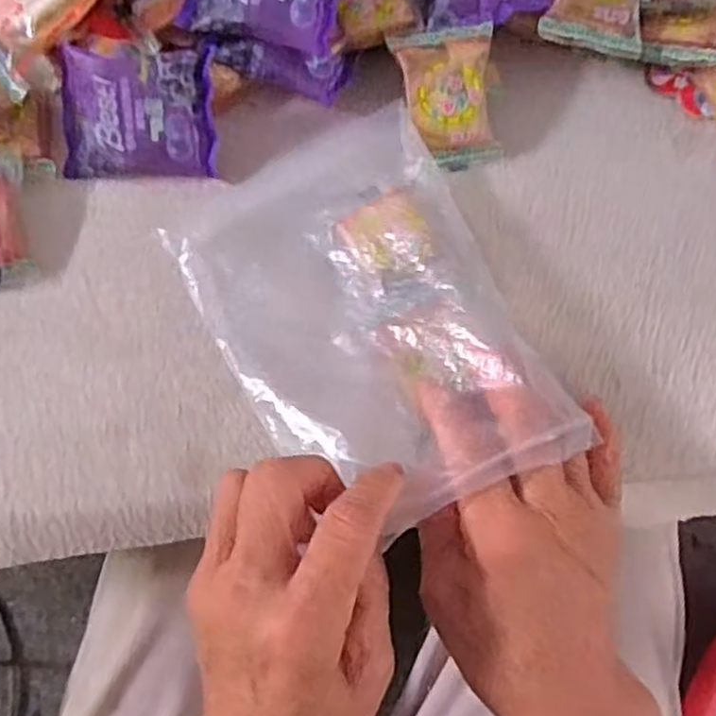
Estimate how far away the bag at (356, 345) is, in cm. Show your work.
Edge pixels: (277, 160), (473, 492)
Physical size ≈ 17.6 cm
Apparent size = √((473 − 277)² + (492 − 160)²) = 386 px
Focal length ≈ 760 px
Distance = focal length × physical size / apparent size = 760 × 17.6 / 386 = 34.7 cm
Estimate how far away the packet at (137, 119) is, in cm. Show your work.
Edge pixels: (61, 112), (212, 112)
Physical size ≈ 7.6 cm
Apparent size = 212 − 61 = 151 px
Distance = focal length × physical size / apparent size = 760 × 7.6 / 151 = 38.3 cm
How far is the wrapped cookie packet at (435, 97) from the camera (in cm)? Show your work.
Edge pixels: (450, 29), (450, 168)
Physical size ≈ 7.1 cm
Apparent size = 168 − 29 = 139 px
Distance = focal length × physical size / apparent size = 760 × 7.1 / 139 = 38.8 cm
